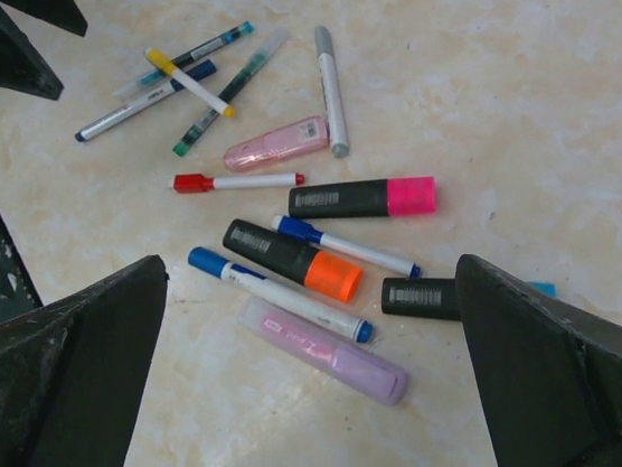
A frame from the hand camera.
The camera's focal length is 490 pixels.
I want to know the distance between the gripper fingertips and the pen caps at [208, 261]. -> 21.8 cm
